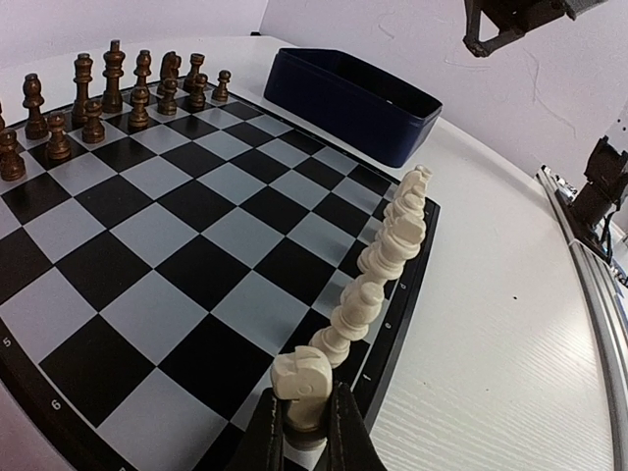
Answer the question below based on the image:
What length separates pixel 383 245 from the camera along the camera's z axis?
0.426 ft

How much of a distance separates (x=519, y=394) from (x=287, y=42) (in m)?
0.770

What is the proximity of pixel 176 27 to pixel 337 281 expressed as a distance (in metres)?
0.597

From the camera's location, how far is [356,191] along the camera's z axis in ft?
0.775

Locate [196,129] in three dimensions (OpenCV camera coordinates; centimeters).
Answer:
(-8.0, -7.4, 22.9)

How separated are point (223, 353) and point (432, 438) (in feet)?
0.342

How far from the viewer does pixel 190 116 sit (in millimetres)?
242

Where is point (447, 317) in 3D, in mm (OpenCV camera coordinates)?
(90, 55, 192)

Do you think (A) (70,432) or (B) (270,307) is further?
(B) (270,307)

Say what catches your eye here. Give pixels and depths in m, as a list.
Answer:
- end knight [301, 378]: 0.079 m

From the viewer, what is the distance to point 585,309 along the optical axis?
268 mm

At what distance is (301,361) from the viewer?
80 mm

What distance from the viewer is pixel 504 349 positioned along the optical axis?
0.187m

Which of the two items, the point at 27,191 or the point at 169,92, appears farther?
the point at 169,92

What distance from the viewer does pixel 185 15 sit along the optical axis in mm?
518

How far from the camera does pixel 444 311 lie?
196 mm

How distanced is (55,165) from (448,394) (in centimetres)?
25.2
